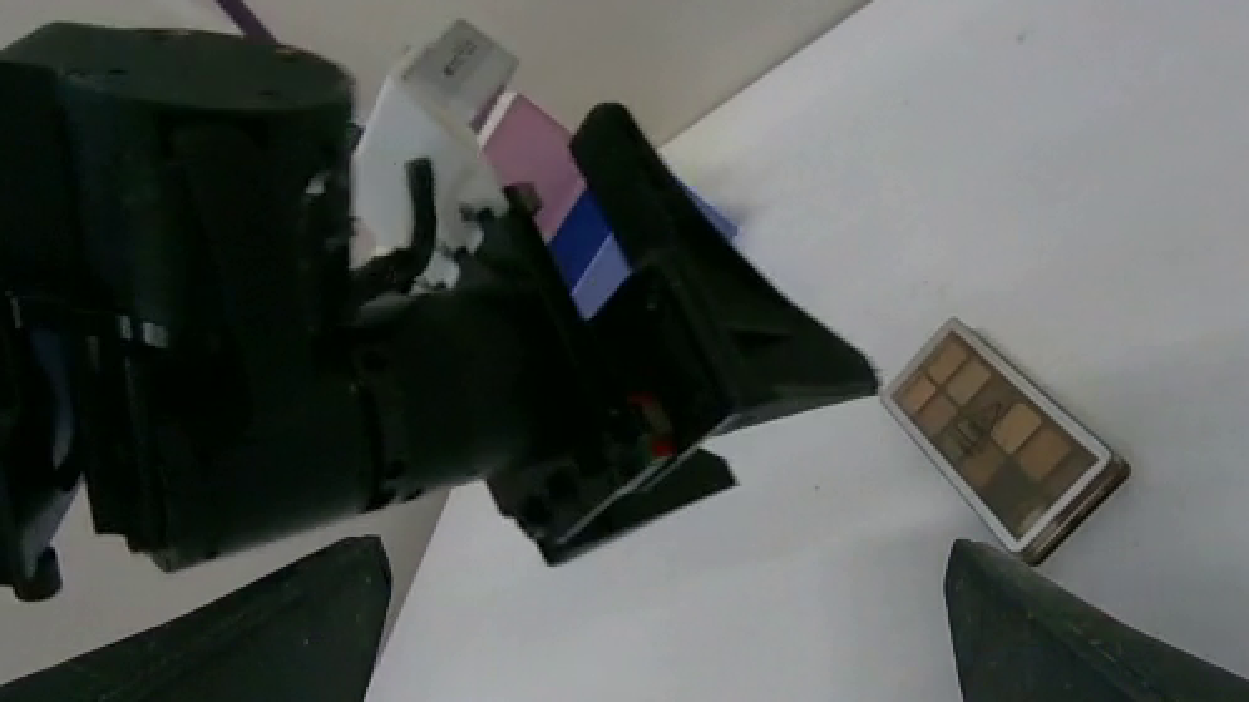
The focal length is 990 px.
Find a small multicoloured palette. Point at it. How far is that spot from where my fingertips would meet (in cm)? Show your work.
Where the fingertips would meet: at (660, 566), depth ≈ 14.9 cm
Small multicoloured palette: at (1019, 460), depth ≈ 38.5 cm
Ahead = object depth - fingertip depth = 38.5 - 14.9 = 23.6 cm
Right of the fingertips ≈ 13.1 cm
Down from the fingertips ≈ -1.1 cm
Distance = sqrt(ahead^2 + right^2 + down^2) = sqrt(23.6^2 + 13.1^2 + (-1.1)^2) = 27.0 cm
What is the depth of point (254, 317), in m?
0.21
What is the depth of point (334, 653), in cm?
13.3
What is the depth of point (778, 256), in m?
0.64
